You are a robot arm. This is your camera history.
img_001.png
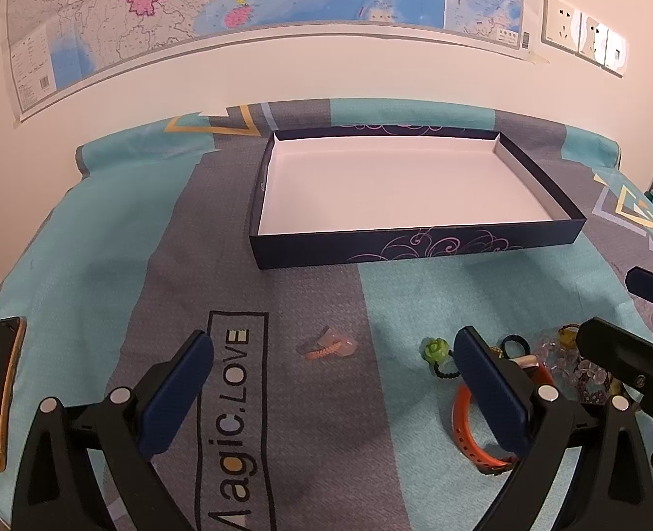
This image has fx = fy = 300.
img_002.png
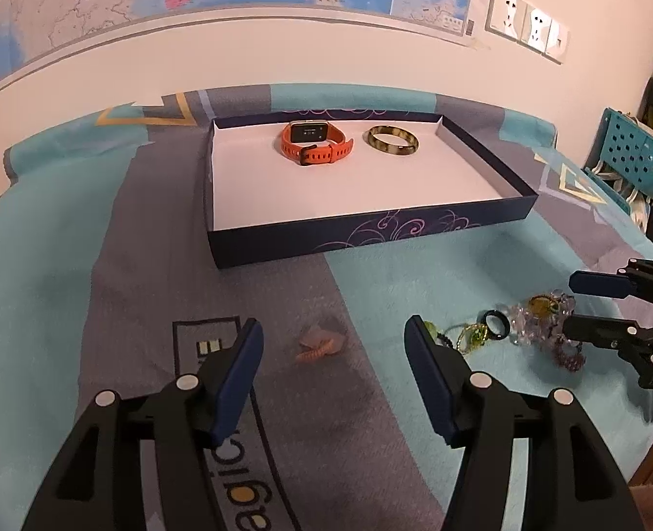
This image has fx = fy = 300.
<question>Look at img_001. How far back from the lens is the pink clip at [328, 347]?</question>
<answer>about 16.9 centimeters</answer>
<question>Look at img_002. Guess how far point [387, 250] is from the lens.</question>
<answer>about 21.3 centimeters</answer>
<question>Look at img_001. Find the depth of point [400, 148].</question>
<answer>about 33.3 centimeters</answer>
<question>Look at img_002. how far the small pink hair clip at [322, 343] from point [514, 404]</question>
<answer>about 11.0 centimeters</answer>
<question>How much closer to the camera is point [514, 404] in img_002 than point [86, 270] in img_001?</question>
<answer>14.9 centimeters</answer>
